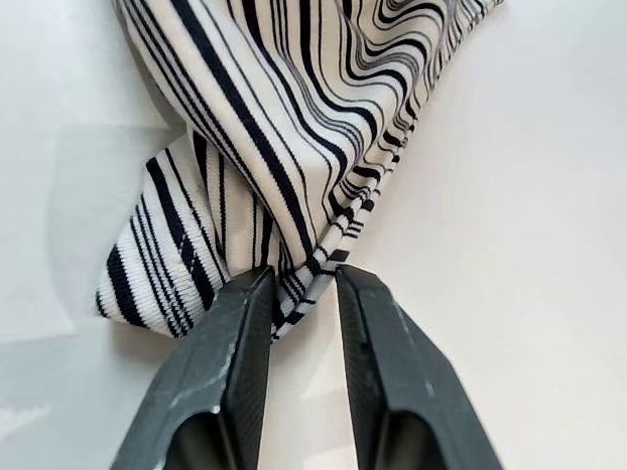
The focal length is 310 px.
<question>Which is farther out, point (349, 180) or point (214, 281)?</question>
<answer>point (349, 180)</answer>
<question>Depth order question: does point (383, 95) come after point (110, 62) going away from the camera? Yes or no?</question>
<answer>Yes</answer>
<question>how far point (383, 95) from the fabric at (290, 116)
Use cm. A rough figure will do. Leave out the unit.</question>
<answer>5</answer>
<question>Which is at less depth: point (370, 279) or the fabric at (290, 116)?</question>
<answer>point (370, 279)</answer>
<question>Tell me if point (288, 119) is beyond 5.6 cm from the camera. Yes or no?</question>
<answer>Yes</answer>
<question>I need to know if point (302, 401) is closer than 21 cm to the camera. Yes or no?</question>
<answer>Yes</answer>
